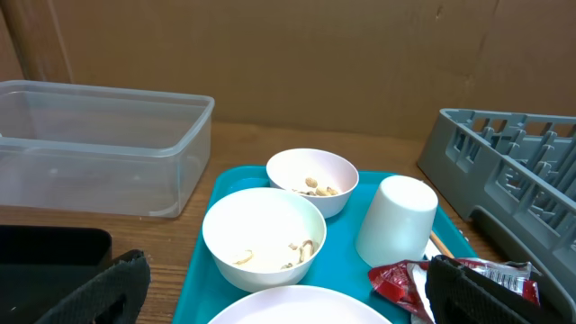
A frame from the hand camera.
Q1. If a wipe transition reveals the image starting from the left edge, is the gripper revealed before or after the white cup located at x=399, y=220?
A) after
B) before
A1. B

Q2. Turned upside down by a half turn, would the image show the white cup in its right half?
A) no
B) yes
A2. A

